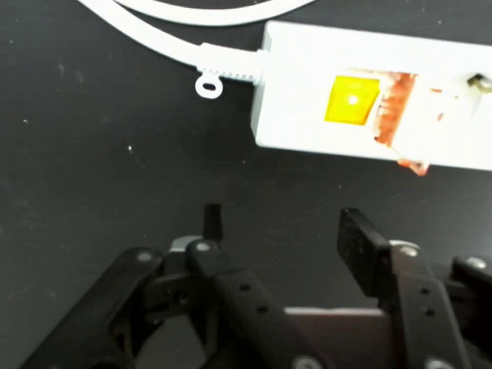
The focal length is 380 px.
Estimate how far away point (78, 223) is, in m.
0.25
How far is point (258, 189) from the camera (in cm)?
23.1
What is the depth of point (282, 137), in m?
0.18
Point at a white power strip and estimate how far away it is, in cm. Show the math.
Position in the image: (300, 115)
Edge pixels: (298, 150), (320, 26)
Size in the image = √((320 - 298)² + (150 - 26)²) = 126 px
True size ≈ 5.8 cm
Distance from the camera = focal length · true size / size in the image = 380 · 5.8 / 126 = 17.5 cm
